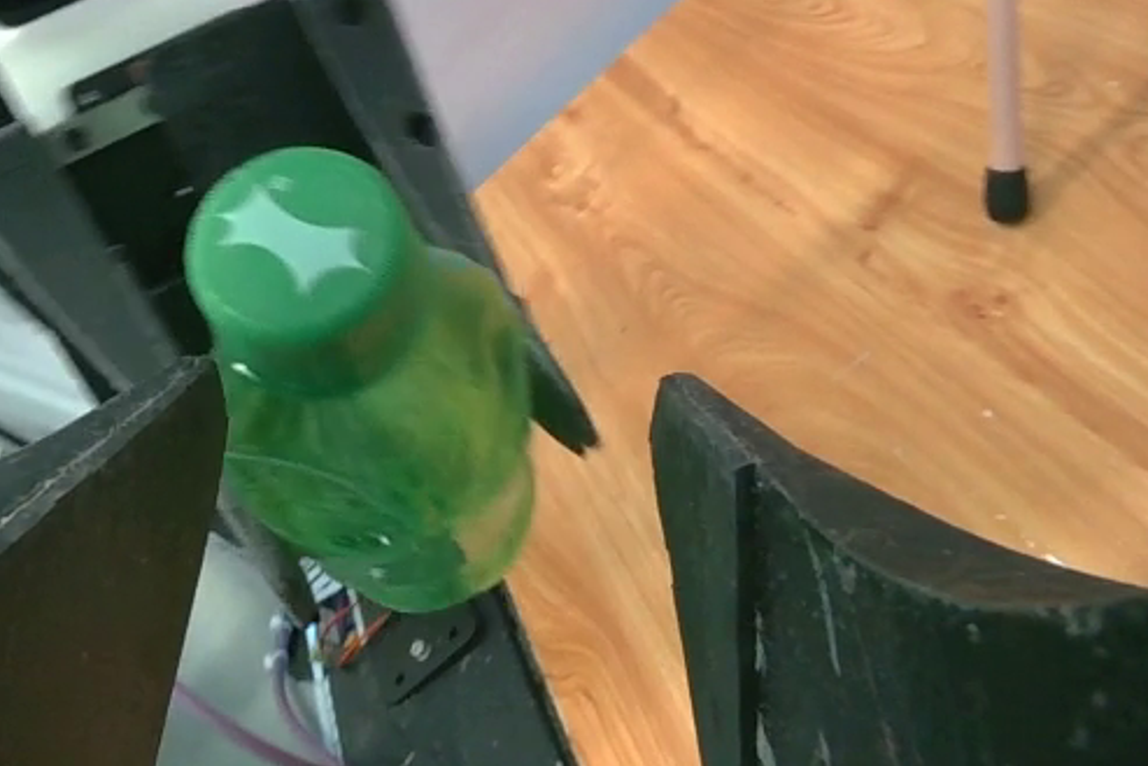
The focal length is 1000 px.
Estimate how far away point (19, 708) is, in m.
0.085
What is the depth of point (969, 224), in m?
0.484
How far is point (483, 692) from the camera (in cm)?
50.4
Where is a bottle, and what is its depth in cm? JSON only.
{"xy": [364, 327], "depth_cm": 12.6}
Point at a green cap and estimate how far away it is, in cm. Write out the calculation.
Pixel: (301, 245)
Opposite edges: (302, 147), (302, 383)
Span in the image = 383 − 147 = 236 px
Physical span ≈ 3.1 cm
Distance from the camera = focal length × physical span ÷ span in the image = 1000 × 3.1 ÷ 236 = 13.1 cm
